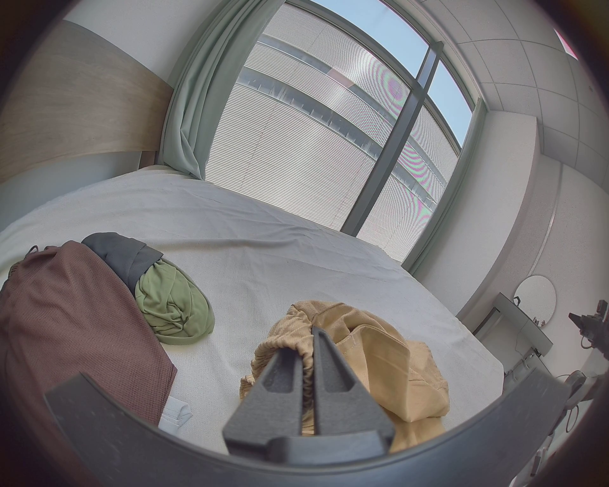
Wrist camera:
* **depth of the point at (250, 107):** 32.7 in.
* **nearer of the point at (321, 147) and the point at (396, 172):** The point at (321, 147).
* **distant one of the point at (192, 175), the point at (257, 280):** The point at (192, 175).
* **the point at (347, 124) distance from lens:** 43.1 in.
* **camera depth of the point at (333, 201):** 54.3 in.
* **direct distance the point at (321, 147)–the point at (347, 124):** 11.9 in.
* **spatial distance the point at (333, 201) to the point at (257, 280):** 46.0 in.
